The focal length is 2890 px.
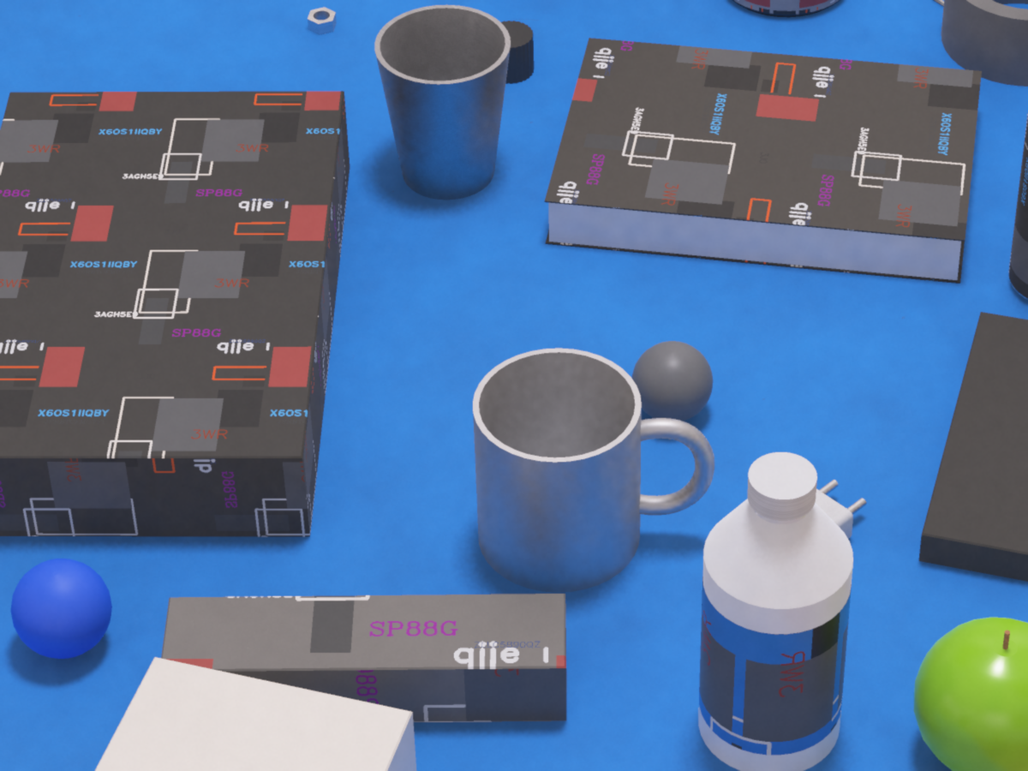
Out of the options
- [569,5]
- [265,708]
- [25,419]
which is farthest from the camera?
[569,5]

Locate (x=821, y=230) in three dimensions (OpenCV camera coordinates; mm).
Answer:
(170, -86, 1604)

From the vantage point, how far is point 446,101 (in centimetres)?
161.6

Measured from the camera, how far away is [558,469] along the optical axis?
4.537ft

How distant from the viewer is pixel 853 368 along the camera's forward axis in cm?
155.9

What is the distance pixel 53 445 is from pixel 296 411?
122mm

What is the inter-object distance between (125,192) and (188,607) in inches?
12.03

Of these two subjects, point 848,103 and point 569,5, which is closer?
point 848,103

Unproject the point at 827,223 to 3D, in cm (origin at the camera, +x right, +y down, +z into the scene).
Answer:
(17.4, -9.0, 160.2)

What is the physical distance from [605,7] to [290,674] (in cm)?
61.4

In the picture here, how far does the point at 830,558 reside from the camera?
1.28 meters

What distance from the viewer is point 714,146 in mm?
1656

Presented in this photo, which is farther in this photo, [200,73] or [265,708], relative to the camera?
[200,73]

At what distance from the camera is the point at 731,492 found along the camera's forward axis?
149.0 centimetres

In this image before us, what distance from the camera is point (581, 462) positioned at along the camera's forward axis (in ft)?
4.53

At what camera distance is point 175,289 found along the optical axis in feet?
5.03

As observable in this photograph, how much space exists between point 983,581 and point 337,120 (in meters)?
0.46
